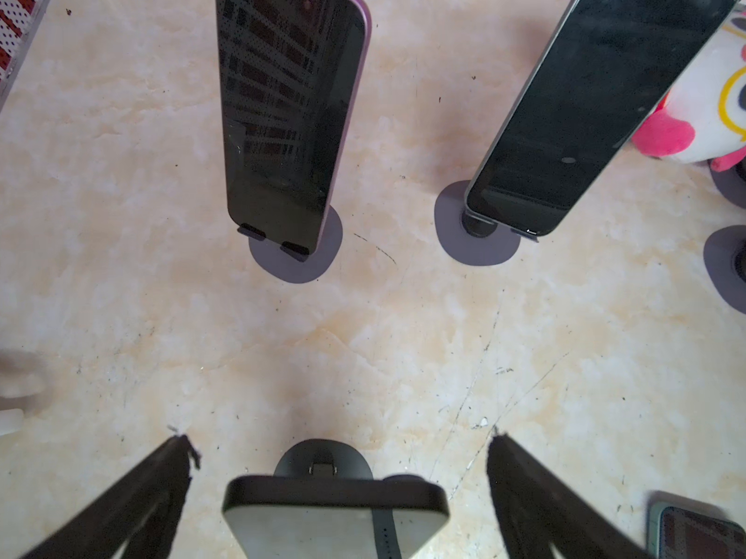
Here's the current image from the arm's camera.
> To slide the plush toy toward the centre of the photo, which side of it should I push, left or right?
Right
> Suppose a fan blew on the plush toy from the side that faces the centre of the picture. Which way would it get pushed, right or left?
Right
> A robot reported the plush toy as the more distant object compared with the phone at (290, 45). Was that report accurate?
Yes
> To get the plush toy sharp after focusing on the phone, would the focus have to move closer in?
No
